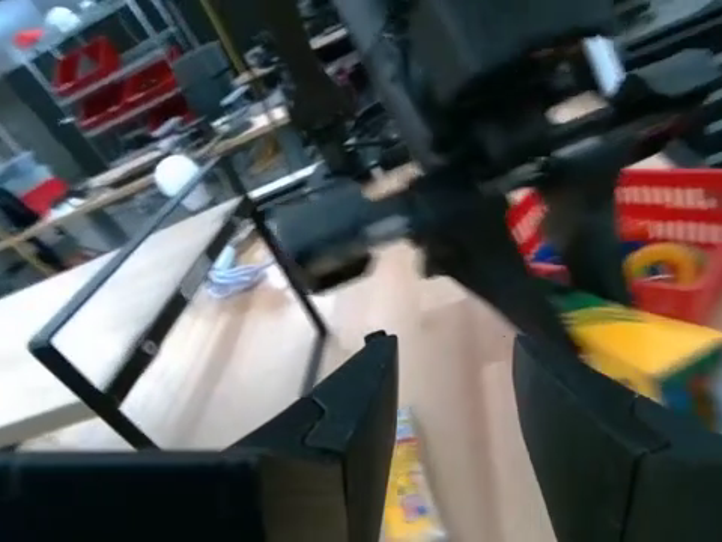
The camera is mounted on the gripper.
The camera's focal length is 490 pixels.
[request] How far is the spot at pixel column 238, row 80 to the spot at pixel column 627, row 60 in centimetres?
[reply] 359.4 cm
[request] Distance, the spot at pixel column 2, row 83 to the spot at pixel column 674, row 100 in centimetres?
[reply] 578.2 cm
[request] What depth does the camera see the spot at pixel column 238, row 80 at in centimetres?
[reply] 376.0 cm
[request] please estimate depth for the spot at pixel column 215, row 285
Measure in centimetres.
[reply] 65.8 cm
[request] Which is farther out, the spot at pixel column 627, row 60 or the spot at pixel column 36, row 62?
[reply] the spot at pixel column 36, row 62
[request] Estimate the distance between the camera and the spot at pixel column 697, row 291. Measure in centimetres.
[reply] 22.6 cm
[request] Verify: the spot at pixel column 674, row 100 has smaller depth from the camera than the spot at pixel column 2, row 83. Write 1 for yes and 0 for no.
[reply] 1
